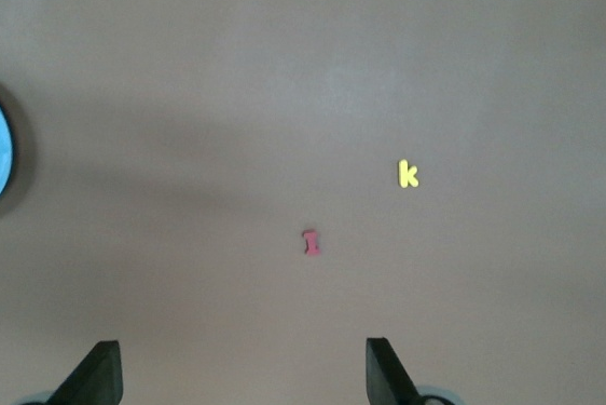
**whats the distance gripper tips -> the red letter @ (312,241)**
The red letter @ (312,241) is located 376 millimetres from the end effector's fingertips.

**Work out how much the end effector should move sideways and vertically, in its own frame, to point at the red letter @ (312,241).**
To line the gripper up with the red letter @ (312,241) in its own frame, it should move 66 millimetres right and 45 millimetres down.

